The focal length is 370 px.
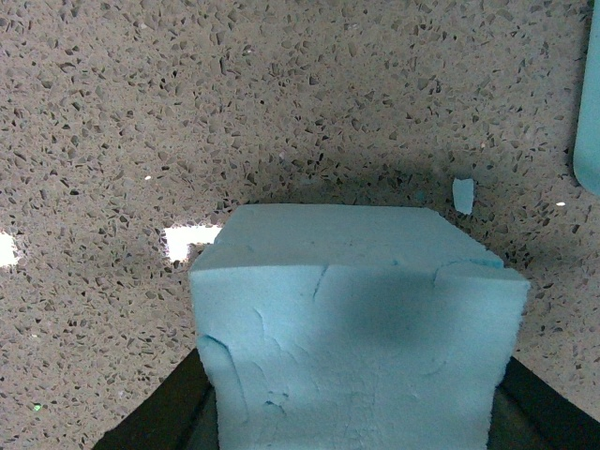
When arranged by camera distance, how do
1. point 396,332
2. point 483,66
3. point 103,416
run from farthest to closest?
point 103,416 → point 483,66 → point 396,332

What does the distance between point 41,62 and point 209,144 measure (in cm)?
5.4

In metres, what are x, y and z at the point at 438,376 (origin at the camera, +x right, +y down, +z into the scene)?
(0.025, 0.027, 0.068)

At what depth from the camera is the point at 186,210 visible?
0.12 m

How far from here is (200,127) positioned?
11.3cm

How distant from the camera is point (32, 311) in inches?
5.05

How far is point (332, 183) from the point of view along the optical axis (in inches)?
4.58

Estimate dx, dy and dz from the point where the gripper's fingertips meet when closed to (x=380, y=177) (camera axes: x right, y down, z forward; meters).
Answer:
(0.017, -0.039, 0.015)

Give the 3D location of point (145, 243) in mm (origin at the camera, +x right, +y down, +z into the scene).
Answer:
(-51, 4, 122)

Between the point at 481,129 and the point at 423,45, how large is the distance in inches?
1.20

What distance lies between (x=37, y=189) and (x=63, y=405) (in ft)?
0.26

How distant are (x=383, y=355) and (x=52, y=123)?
0.12m

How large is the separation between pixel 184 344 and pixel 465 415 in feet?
0.31

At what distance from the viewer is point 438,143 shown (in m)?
0.11

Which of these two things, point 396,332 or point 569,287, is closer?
point 396,332

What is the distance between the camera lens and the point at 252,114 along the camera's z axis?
11.2 cm

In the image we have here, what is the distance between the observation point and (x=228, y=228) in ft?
0.28

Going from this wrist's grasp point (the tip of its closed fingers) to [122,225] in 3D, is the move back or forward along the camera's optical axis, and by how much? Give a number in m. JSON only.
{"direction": "forward", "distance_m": 0.020}

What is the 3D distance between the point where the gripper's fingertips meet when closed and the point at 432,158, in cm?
5.7

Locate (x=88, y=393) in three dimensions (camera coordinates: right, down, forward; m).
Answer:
(-0.078, 0.060, 0.135)

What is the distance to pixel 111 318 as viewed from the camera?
128mm

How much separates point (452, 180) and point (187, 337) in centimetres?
10.3

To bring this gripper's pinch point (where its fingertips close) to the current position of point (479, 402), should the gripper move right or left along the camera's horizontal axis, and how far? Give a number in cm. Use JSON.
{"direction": "right", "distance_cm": 2.6}

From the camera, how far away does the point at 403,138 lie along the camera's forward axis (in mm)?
113

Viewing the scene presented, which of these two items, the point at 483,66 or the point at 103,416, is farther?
the point at 103,416

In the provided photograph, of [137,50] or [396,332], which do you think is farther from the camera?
[137,50]

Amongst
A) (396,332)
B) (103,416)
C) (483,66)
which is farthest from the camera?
(103,416)
